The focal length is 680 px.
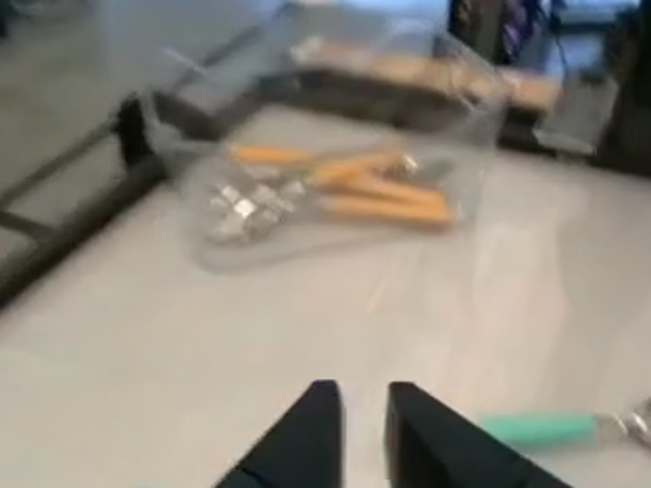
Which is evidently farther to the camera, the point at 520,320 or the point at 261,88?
the point at 261,88

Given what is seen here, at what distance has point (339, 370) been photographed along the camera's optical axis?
0.408 metres

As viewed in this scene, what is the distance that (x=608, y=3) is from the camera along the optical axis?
100.68 inches

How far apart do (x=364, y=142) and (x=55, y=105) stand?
7.480 ft

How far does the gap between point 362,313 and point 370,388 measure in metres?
0.066

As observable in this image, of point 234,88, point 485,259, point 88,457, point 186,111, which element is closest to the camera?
point 88,457

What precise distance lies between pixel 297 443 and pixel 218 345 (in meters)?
0.356

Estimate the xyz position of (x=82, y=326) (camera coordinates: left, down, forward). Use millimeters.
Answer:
(162, 55, 439)

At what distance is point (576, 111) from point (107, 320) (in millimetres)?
463

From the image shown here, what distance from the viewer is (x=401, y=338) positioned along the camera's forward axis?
43.0 centimetres

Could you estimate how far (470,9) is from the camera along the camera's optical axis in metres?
2.334

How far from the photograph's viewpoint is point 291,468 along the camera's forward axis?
7.2 cm

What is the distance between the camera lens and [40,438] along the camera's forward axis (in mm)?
364

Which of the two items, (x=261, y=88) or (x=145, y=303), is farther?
(x=261, y=88)

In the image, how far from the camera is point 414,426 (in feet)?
0.281

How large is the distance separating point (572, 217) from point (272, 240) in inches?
9.31

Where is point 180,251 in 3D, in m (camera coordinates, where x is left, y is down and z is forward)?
(0.110, 0.006, 0.507)

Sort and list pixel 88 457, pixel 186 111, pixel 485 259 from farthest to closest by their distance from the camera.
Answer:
1. pixel 186 111
2. pixel 485 259
3. pixel 88 457

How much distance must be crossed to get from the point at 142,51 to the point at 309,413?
3137mm

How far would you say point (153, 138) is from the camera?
25.11 inches

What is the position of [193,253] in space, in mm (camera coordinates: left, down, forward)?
(100, 8, 504)

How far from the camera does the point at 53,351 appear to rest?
42.0cm
